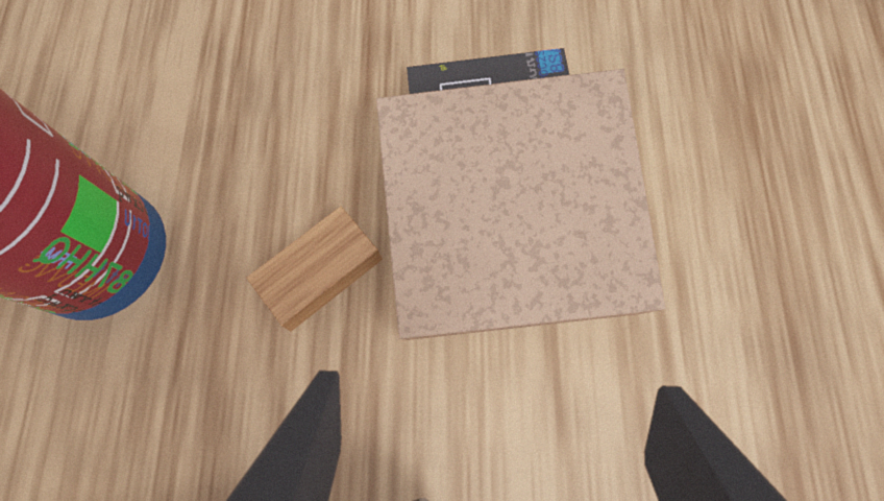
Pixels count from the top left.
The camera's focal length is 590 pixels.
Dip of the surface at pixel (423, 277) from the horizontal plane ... 9°
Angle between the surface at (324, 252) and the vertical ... 90°
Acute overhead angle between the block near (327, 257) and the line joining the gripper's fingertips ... 42°
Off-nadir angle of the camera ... 19°
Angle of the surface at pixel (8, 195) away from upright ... 0°
